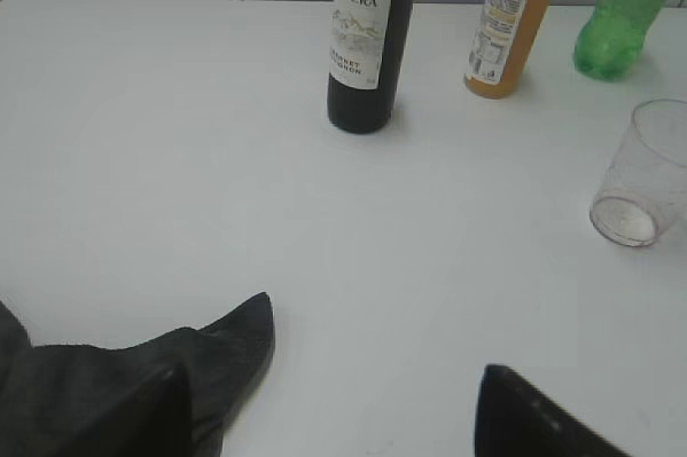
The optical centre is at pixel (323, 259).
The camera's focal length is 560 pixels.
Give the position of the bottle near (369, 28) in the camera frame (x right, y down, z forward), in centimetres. (3.2, -16.0, 39.2)
